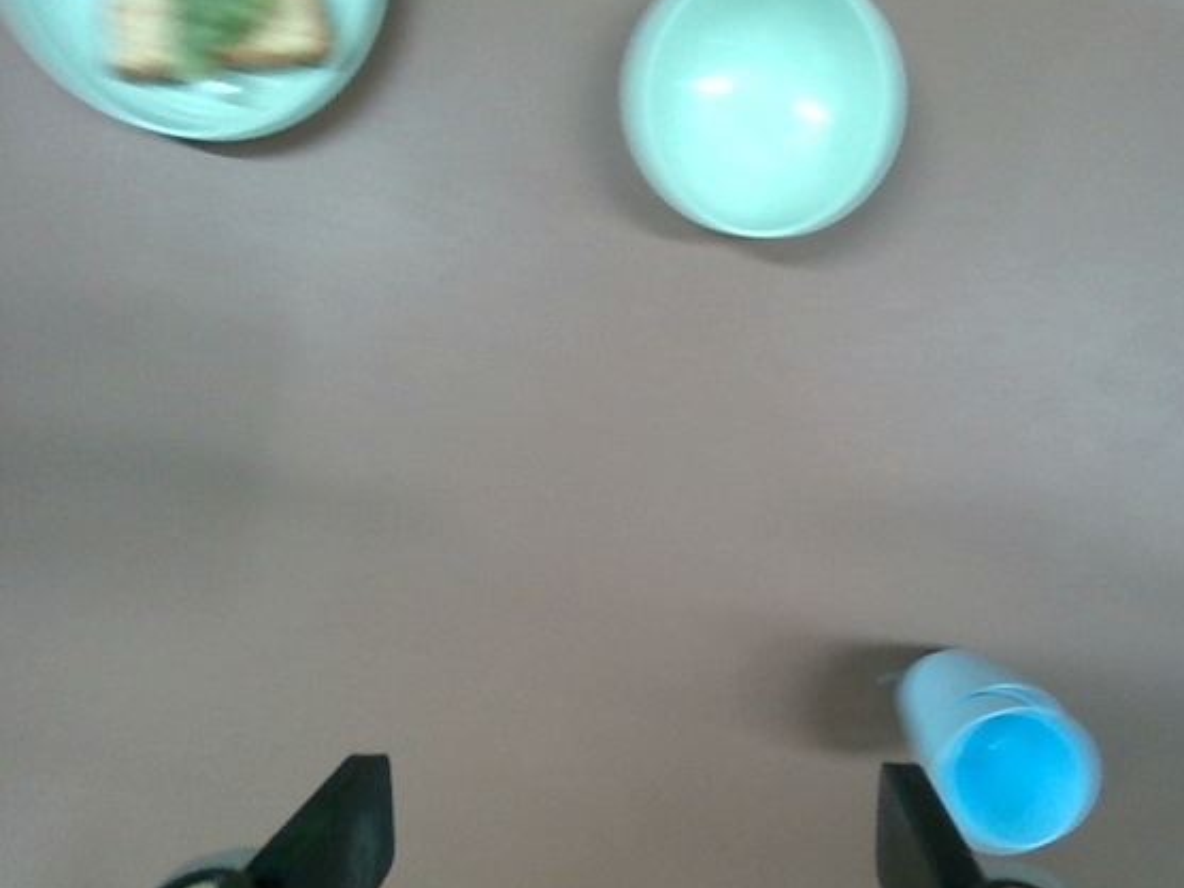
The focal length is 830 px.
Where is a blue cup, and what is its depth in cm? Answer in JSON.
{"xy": [1014, 771], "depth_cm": 45.2}
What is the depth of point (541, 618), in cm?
51.9
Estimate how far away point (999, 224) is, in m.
0.48
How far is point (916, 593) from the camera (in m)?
0.52
